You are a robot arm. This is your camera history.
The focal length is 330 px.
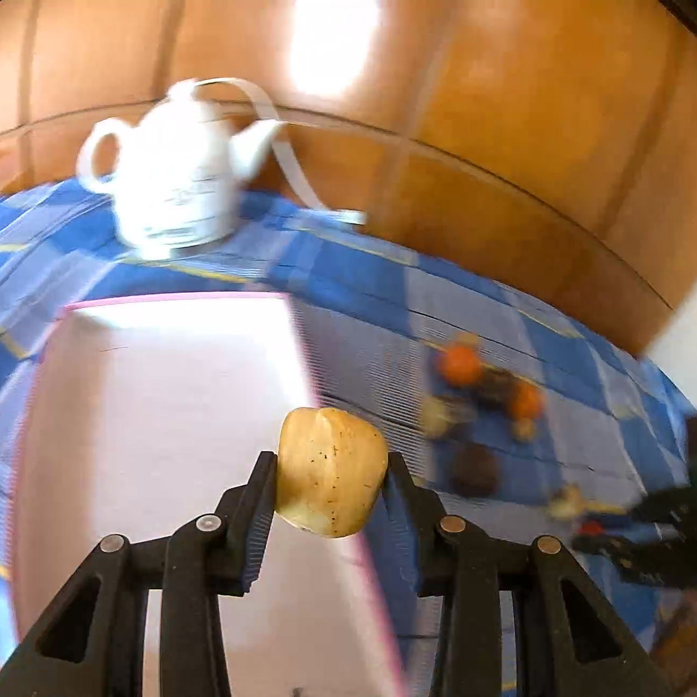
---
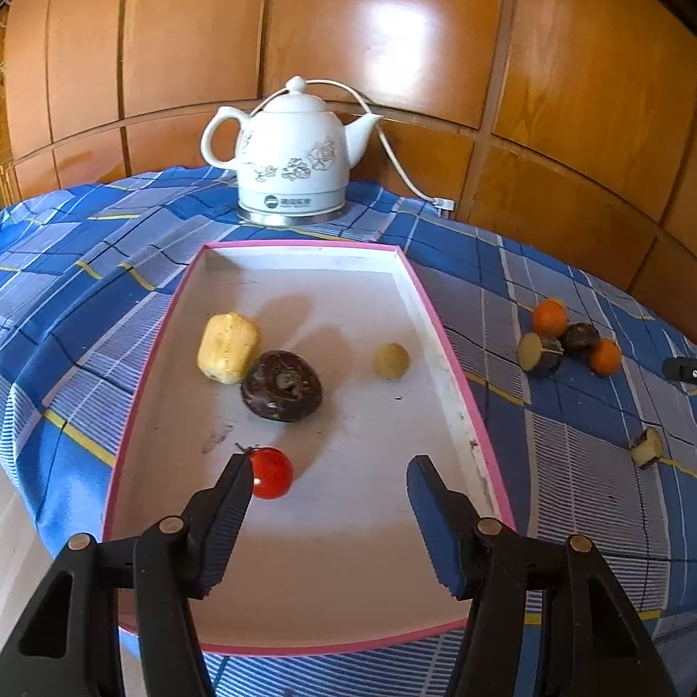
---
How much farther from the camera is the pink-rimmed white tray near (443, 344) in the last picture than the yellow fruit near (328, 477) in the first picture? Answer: 4.3 inches
